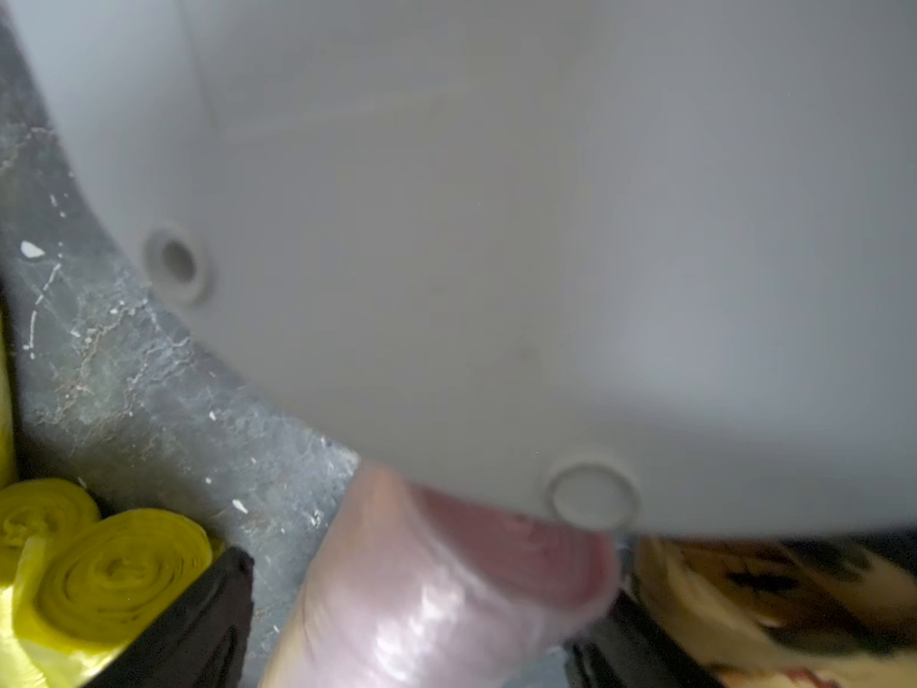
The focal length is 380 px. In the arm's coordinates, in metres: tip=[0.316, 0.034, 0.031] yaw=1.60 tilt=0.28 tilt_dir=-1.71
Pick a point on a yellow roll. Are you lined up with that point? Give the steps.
Yellow roll: at (49, 509)
Where the gripper would land: (434, 489)
Error right in the image ≈ -0.156 m
Error up in the image ≈ -0.036 m
Image right, in the arm's axes = (cos(yaw), sin(yaw)) = (cos(1.60), sin(1.60)) = (-0.029, 1.000)
Image up, in the arm's axes = (-sin(yaw), cos(yaw)) = (-1.000, -0.029)
Move = error right × image right + error up × image up = -0.156 × (-0.029, 1.000) + (-0.036) × (-1.000, -0.029) = (0.041, -0.155) m
Goal = tip + move = (0.316, 0.034) + (0.041, -0.155) = (0.357, -0.121) m
Distance to move = √(0.041² + (-0.155)²) = 0.160 m
Lined up (within 0.02 m)? 0.160 ≥ 0.02, so no
